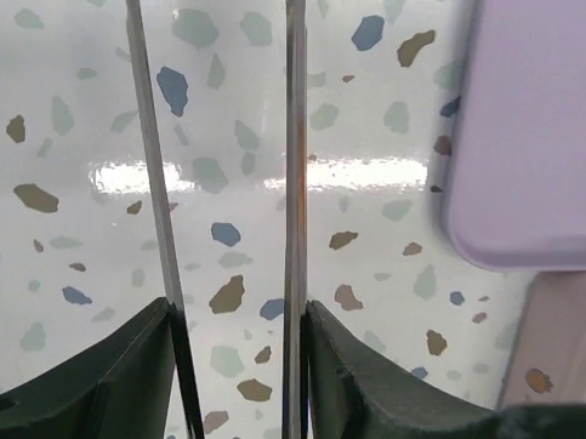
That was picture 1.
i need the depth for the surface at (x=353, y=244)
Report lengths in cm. Looking through the camera, the surface at (x=353, y=244) is about 24.7 cm away.
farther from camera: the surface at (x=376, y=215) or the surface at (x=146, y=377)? For the surface at (x=376, y=215) versus the surface at (x=146, y=377), the deeper object is the surface at (x=376, y=215).
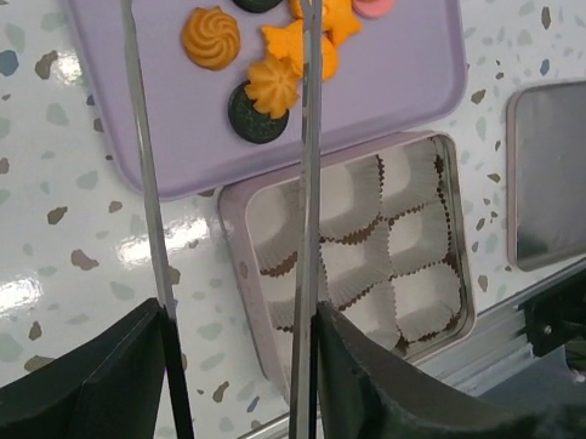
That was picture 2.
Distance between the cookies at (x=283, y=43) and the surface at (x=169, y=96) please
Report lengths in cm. The cookies at (x=283, y=43) and the surface at (x=169, y=96) sit about 9.0 cm from each other.
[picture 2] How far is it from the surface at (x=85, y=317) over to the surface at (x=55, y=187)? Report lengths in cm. From the surface at (x=85, y=317) to the surface at (x=55, y=187) it is 9.4 cm.
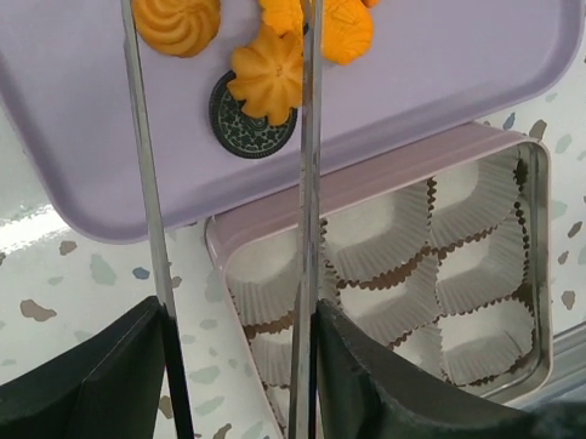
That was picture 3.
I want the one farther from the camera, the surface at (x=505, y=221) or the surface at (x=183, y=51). Of the surface at (x=505, y=221) and the surface at (x=183, y=51), the more distant from the viewpoint is the surface at (x=505, y=221).
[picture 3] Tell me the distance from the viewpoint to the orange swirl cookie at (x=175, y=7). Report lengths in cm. From where the picture was taken, the orange swirl cookie at (x=175, y=7) is about 20.8 cm away.
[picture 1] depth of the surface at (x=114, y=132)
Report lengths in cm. The surface at (x=114, y=132) sits 21.2 cm from the camera.
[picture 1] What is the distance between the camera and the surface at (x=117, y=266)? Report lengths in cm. The surface at (x=117, y=266) appears at a camera distance of 23.7 cm.
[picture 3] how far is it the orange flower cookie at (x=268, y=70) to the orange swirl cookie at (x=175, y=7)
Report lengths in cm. The straight-line distance between the orange flower cookie at (x=268, y=70) and the orange swirl cookie at (x=175, y=7) is 5.0 cm.
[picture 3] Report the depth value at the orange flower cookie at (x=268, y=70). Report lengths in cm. The depth of the orange flower cookie at (x=268, y=70) is 22.1 cm.
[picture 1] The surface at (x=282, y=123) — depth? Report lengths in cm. The surface at (x=282, y=123) has a depth from the camera of 21.9 cm.
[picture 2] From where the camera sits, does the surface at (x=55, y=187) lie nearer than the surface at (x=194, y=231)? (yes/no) yes
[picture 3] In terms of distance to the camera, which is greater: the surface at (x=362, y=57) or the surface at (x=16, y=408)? In terms of distance to the camera, between the surface at (x=362, y=57) and the surface at (x=16, y=408) the larger belongs to the surface at (x=362, y=57).
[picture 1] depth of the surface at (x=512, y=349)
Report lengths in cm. Looking through the camera, the surface at (x=512, y=349) is about 28.7 cm away.
